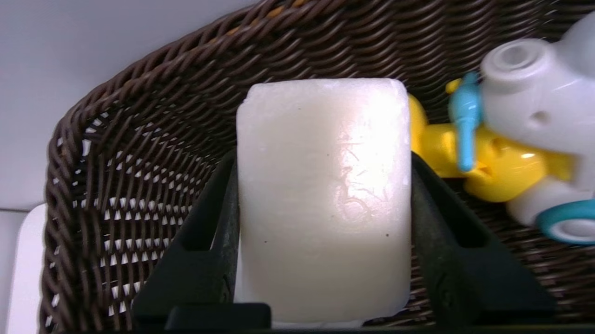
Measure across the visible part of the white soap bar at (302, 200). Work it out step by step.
True size ≈ 5.8 cm
Edge pixels: (239, 200), (410, 201)
Apparent size = √((410 - 239)² + (201 - 200)²) = 171 px
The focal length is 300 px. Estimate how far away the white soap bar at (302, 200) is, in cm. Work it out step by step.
Distance = focal length · true size / apparent size = 300 · 5.8 / 171 = 10.2 cm
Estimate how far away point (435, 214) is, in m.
0.09
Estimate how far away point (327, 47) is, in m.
0.14
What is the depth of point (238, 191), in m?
0.11
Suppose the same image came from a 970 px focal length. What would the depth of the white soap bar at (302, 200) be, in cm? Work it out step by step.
Distance = focal length · true size / apparent size = 970 · 5.8 / 171 = 32.9 cm
